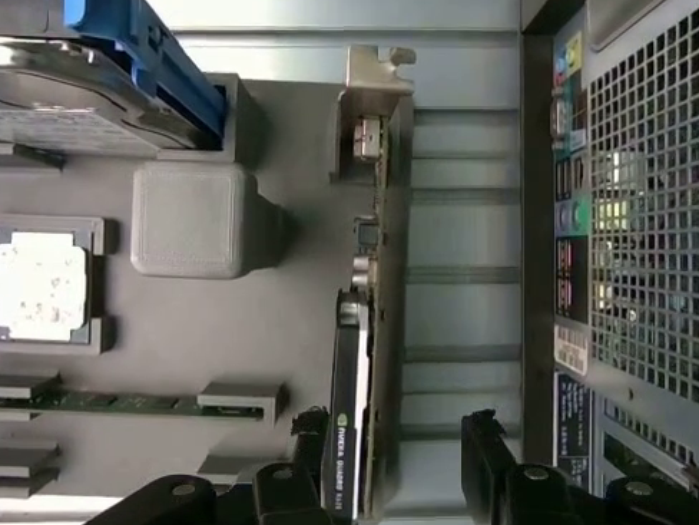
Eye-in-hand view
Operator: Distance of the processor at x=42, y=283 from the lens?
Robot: around 0.264 m
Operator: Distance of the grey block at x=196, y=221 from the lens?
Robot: around 0.138 m
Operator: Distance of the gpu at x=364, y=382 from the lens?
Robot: around 0.203 m
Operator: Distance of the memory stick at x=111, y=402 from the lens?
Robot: around 0.264 m
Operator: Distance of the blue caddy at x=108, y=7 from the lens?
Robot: around 0.125 m
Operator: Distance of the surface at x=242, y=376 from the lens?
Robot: around 0.280 m
